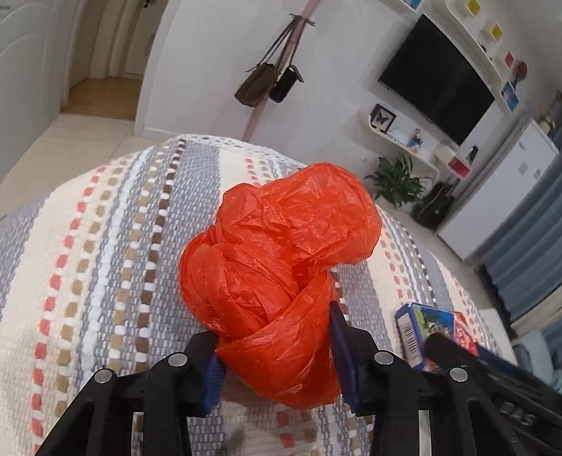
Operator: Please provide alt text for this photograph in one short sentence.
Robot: A black gripper reaches toward a crumpled red-orange plastic bag on a striped woven cloth in a home interior.
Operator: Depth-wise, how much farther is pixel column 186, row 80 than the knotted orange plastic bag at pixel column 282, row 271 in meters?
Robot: 1.187
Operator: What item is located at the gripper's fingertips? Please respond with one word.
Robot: Bag
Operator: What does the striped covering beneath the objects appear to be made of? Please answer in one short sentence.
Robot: It appears to be made of woven fabric.
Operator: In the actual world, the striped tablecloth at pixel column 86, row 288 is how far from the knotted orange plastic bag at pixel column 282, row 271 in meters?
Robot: 0.107
